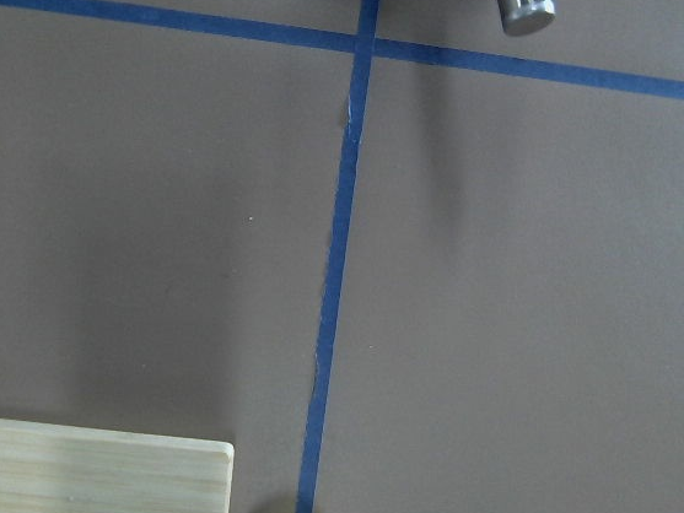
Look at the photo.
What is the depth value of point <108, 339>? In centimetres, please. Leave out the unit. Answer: 32.4
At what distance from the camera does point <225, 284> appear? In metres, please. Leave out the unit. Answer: 0.326
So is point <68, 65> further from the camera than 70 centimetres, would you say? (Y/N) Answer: N.
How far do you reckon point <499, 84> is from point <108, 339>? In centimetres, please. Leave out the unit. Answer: 26.8
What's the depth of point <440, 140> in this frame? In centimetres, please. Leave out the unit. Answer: 32.8
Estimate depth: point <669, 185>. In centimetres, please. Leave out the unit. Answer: 33.7
